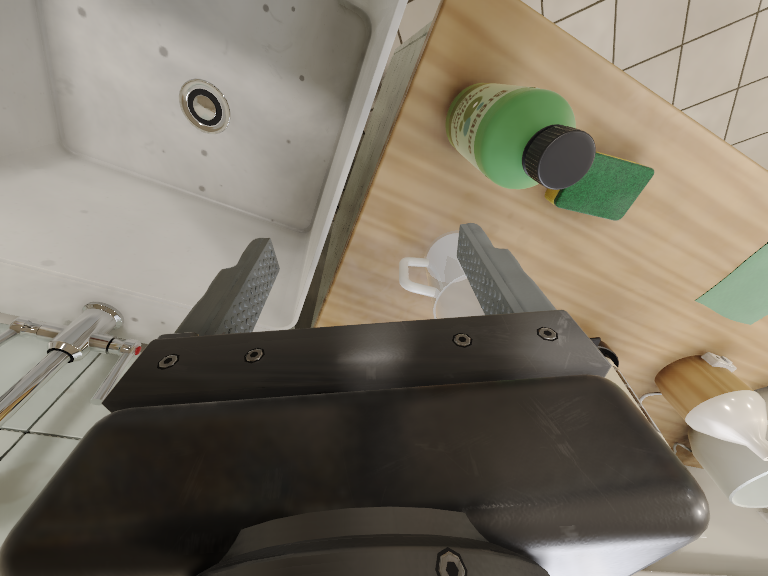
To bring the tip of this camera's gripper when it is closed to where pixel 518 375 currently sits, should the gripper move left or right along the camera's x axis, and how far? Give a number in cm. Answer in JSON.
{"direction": "right", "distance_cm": 3.8}

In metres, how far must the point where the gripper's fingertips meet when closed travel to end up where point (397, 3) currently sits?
0.261

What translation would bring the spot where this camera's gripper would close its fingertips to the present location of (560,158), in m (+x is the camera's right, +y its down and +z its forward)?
(0.114, -0.054, 0.014)

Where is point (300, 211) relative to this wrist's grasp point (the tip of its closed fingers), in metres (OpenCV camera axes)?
(-0.187, -0.157, 0.537)

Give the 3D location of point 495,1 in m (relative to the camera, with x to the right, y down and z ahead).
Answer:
(0.102, -0.262, 0.272)

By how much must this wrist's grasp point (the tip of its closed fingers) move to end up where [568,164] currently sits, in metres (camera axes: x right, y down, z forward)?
(0.120, -0.052, 0.016)

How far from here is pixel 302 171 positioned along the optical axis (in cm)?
64.7

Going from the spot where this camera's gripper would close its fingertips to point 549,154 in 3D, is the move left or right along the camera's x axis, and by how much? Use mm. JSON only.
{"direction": "right", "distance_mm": 106}

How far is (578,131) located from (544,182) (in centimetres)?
3.0

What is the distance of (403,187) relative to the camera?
1.207ft

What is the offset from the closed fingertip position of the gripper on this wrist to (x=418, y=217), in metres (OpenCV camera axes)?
(0.055, -0.071, 0.230)

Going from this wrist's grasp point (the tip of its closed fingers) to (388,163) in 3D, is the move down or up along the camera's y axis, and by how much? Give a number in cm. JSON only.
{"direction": "up", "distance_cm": 12.4}

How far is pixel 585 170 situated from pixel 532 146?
35mm

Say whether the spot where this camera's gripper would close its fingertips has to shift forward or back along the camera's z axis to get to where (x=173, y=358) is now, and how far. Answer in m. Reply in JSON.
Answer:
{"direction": "back", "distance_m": 0.090}

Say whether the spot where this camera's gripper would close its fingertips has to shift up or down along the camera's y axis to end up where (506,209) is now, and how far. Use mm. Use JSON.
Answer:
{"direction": "up", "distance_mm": 81}

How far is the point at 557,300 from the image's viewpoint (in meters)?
0.488

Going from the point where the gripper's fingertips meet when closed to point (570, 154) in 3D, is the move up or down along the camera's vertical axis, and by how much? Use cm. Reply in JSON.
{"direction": "up", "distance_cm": 5.6}

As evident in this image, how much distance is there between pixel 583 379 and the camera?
0.061 meters

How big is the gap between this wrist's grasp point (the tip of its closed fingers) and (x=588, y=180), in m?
0.318
